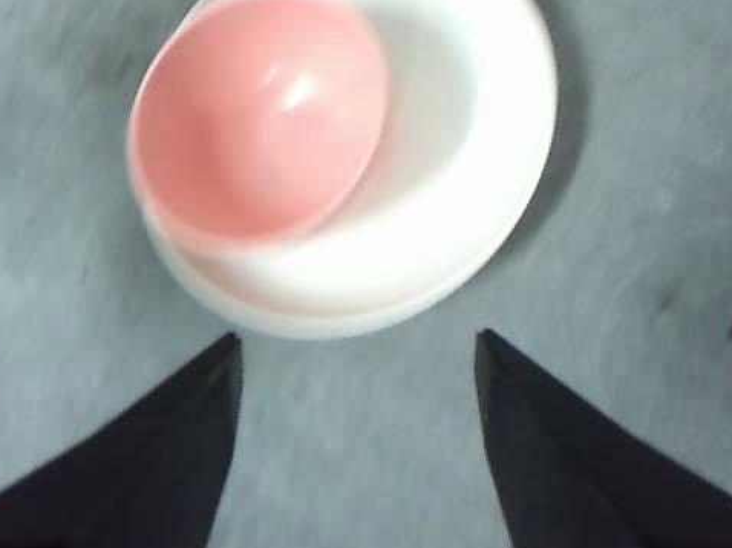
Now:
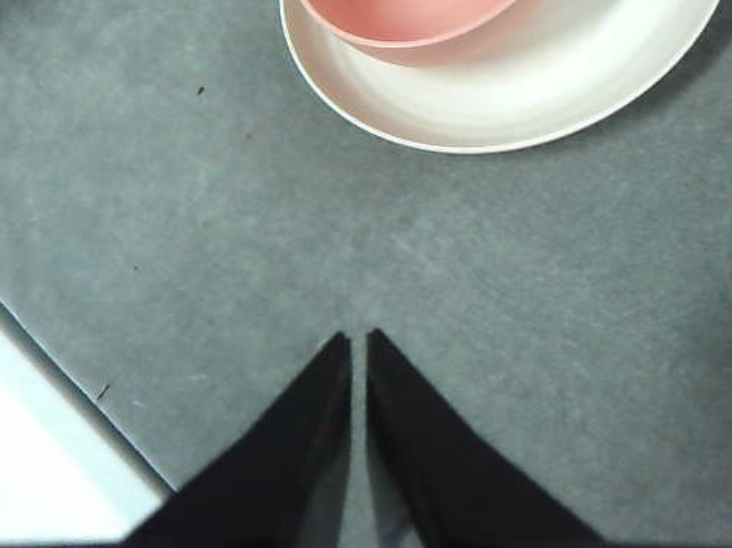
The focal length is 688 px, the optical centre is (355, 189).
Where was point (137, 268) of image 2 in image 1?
hidden
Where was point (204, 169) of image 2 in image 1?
[98, 361]
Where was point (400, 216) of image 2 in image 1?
[293, 390]
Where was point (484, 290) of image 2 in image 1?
[383, 460]
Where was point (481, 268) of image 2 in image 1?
[377, 437]
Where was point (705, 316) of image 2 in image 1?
hidden
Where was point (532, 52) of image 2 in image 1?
[394, 203]
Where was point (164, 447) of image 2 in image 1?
out of view
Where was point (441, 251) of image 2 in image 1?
[338, 423]
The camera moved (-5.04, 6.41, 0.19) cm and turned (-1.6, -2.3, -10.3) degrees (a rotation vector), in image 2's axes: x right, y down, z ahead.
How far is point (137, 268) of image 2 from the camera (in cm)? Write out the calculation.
Same point in image 1: hidden, so can't triangulate
Depth by eye: about 34.7 cm
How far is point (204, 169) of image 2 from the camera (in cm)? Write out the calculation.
Same point in image 1: (98, 361)
Lens distortion: small
With the camera's turn undone = (98, 361) rotated by (1.6, 2.3, 10.3) degrees = (106, 293)
Disparity in y = 293 - 169 = 124 px
Pixels from centre = 293 - 189 = 104 px
Depth = (focal length * move down - pixels from centre * move ahead) / disparity = (688 * 6.41 - 104 * 0.19) / 124 = (4410.08 - 19.76) / 124 = 4390.32 / 124 = 35.4 cm
